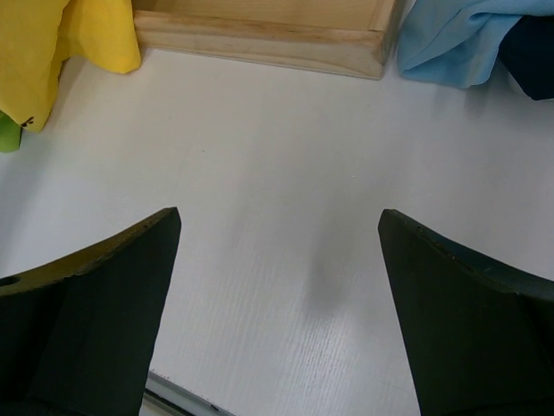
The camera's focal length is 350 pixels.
> Is the gap between the camera and the surface at [400, 206] smaller than 54cm? Write 1 for yes and 0 for no.
1
> Compute the depth of the surface at [498, 321] in camera coordinates. (Unit: cm) A rough figure will do. Digits only.
7
> Which is the far one, the surface at [494, 190] or the surface at [509, 325]?
surface at [494, 190]
> I need the actual distance from the surface at [498, 321] to the surface at [281, 344], not the on-screen one. (Unit: cm) A rough figure will do. Digits only.
26
> Depth estimate for the surface at [432, 297], please. (Unit: cm) A rough figure will do. Digits only.
10
> How far from the camera would you say the surface at [442, 19] is? (Unit: cm) A rough figure will do. Digits only.
25
> Could you estimate how far the surface at [281, 344] is from the camera? (Unit: cm) A rough figure will do. Digits only.
31
> What's the distance between the surface at [400, 206] and the surface at [432, 297]? (Unit: cm) A rough figure will do. Digits only.
22
